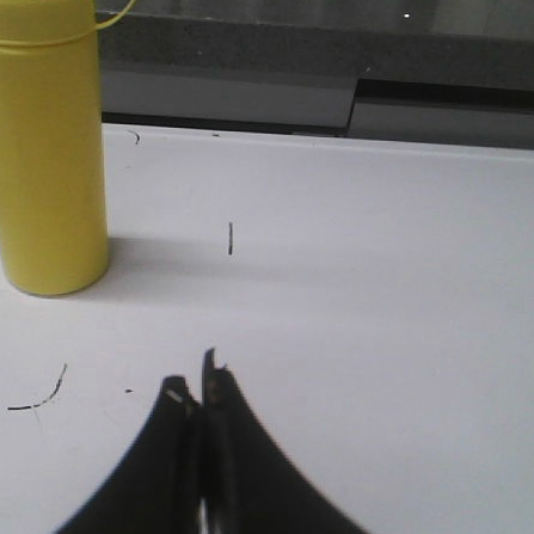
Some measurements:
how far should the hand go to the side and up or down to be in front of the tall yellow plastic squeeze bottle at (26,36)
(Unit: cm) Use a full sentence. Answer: The in-plane displacement between the gripper axis and the tall yellow plastic squeeze bottle amounts to 7.2 cm left and 7.1 cm up.
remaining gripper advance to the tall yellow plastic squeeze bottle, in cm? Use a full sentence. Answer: Moving straight along its axis, the tool tip reaches the level of the tall yellow plastic squeeze bottle after 16.7 cm.
